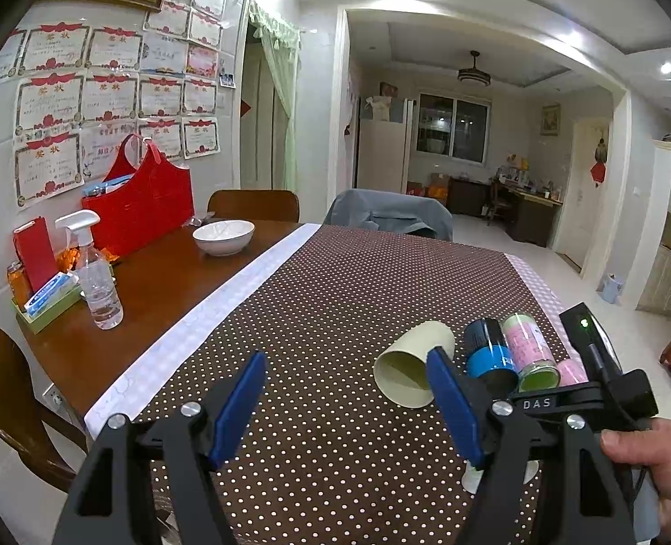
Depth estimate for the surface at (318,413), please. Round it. 28 cm.
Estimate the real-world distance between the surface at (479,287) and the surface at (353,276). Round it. 29 cm.
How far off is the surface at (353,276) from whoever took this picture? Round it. 59 cm.
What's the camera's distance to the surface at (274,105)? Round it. 209 cm.
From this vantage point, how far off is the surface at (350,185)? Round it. 351 cm.
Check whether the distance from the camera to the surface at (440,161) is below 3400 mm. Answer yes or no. No.
